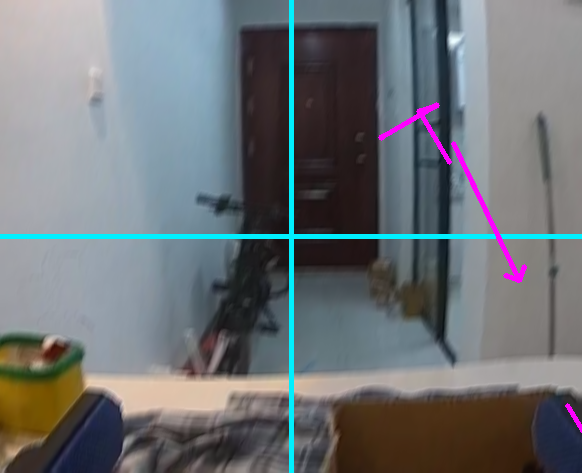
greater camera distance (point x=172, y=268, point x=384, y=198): Point x=384, y=198
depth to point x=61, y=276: 1.19 m
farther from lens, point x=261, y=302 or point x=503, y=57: Point x=261, y=302
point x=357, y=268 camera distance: 4.40 m
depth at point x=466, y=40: 1.74 m
